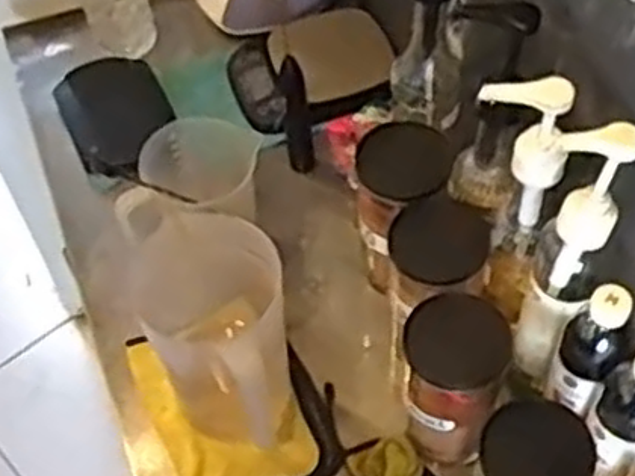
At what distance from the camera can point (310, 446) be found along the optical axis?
0.904 metres

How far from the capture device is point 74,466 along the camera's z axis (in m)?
1.855

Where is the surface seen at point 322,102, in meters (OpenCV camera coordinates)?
(0.009, -0.154, 1.130)

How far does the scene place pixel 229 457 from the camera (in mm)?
908

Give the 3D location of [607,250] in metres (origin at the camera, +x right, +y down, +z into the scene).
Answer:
(0.240, 0.012, 0.768)

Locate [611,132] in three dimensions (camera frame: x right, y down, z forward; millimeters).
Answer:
(216, -75, 690)

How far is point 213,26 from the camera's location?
48.97 inches

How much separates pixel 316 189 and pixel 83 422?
0.958 meters

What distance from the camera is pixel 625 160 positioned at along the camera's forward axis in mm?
701

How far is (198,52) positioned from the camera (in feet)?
4.075

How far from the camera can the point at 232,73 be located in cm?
120.6

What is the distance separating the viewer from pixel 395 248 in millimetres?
885

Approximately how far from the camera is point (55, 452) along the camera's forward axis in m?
1.841
